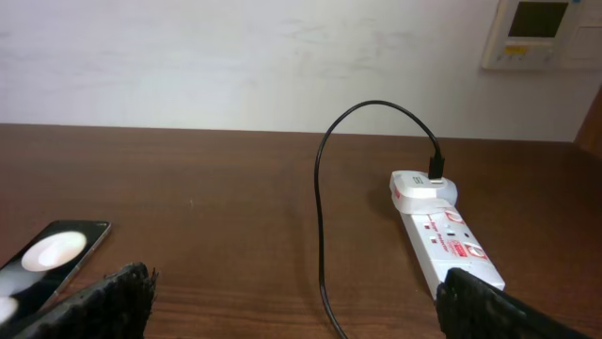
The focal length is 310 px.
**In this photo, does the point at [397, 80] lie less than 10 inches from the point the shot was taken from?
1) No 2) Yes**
1

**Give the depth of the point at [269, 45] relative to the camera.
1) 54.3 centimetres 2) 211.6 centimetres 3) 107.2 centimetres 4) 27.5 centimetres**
1

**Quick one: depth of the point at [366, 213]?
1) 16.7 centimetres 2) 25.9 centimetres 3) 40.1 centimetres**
3

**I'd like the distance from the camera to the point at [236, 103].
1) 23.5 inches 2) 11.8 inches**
1

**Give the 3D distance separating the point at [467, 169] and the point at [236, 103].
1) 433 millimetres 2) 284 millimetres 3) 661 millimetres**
1

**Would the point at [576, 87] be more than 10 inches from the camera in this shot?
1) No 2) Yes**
2

